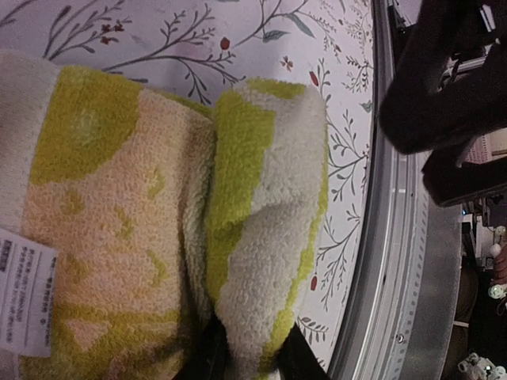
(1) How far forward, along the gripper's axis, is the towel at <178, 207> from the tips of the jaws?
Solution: 1.0 cm from the fingertips.
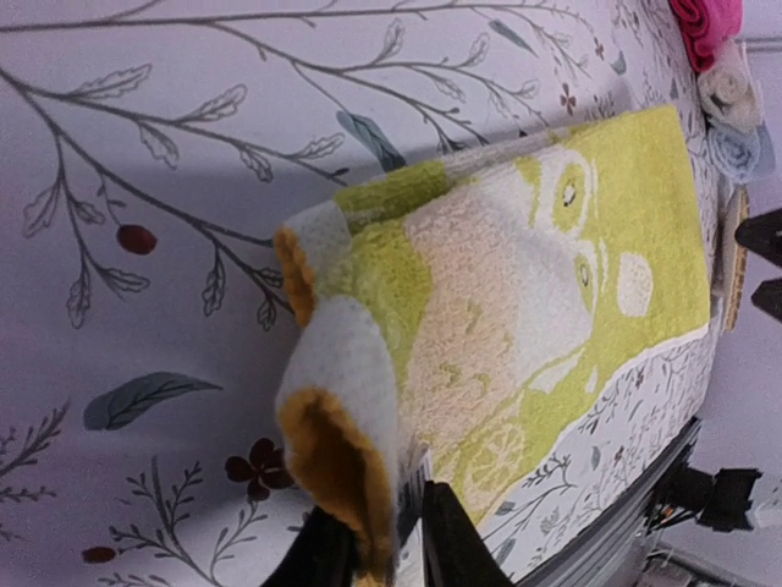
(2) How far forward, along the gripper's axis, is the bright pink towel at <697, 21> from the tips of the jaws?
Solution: 27.4 cm from the fingertips.
